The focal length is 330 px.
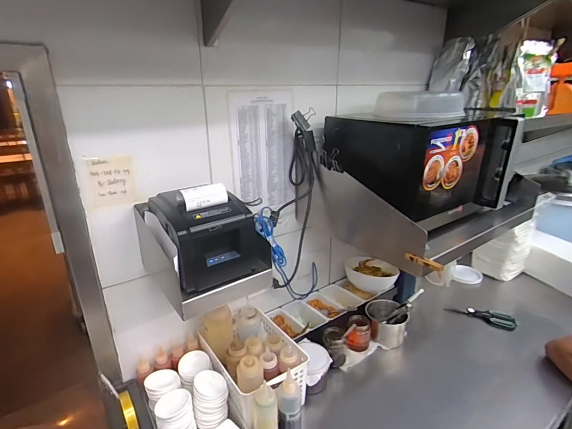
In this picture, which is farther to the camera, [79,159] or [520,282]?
[520,282]

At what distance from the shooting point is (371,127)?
77.5 cm

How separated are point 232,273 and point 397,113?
1.977ft

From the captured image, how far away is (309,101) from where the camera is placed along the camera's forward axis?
2.812 feet

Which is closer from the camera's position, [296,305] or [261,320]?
[261,320]

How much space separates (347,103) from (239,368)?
1001 mm

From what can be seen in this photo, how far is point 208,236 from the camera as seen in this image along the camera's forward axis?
1.761 feet

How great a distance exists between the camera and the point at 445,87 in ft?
3.601

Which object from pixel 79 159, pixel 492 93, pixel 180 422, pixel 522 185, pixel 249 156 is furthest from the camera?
pixel 492 93

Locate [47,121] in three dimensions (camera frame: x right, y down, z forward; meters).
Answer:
(-0.411, -0.158, 0.543)

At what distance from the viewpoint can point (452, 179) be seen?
760 mm

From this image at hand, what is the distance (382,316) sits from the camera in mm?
1050

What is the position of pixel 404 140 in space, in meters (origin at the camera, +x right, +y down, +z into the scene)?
(0.247, -0.156, 0.707)

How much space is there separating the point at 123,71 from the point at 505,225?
1.080 m

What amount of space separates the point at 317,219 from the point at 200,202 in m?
0.428

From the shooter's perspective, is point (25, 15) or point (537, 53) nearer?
point (25, 15)

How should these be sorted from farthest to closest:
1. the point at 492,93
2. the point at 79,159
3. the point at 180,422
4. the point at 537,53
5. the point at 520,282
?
the point at 520,282, the point at 537,53, the point at 492,93, the point at 180,422, the point at 79,159

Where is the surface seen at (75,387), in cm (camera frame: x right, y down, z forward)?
(-61.2, 50.1, 91.8)

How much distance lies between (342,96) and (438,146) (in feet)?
2.229

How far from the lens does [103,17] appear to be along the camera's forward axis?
0.742 m

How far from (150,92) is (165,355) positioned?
2.016 ft

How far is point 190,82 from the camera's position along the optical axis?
2.257 feet

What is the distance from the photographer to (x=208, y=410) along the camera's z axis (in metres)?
0.694
